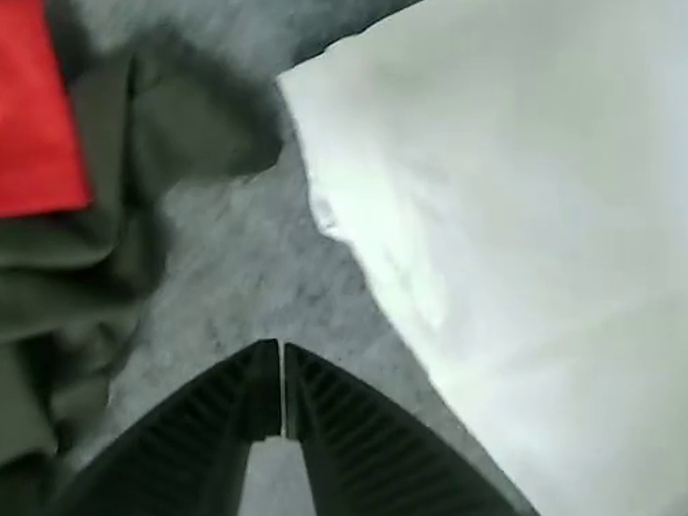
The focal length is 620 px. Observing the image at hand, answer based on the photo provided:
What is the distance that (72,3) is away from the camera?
0.218 m

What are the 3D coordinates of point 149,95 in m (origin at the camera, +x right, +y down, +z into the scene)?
(-0.064, -0.053, 0.201)

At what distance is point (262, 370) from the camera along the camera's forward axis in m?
0.122

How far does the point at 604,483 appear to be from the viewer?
0.246m

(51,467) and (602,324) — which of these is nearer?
(602,324)

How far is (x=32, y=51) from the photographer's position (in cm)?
19.7

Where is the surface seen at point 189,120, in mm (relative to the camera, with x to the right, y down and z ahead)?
(-51, -45, 201)

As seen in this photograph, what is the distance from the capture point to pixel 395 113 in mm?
207

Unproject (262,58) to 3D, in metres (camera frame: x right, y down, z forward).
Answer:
(-0.029, -0.071, 0.218)

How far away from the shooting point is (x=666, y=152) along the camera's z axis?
0.219 meters

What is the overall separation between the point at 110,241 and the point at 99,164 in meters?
0.026

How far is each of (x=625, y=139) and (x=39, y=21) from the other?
7.88 inches

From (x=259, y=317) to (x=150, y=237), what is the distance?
0.051 metres

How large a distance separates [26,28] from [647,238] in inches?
8.76

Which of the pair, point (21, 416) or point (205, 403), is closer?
point (205, 403)

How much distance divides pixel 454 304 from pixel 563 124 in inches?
2.89

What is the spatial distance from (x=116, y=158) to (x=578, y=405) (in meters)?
0.190

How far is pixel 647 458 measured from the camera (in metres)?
0.243

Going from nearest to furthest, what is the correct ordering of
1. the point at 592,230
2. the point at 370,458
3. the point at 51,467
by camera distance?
the point at 370,458 < the point at 592,230 < the point at 51,467

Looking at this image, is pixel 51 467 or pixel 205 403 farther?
pixel 51 467

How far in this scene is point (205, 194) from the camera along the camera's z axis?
0.230m

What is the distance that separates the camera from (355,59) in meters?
0.202

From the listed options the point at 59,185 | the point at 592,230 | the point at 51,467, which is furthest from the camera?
the point at 51,467
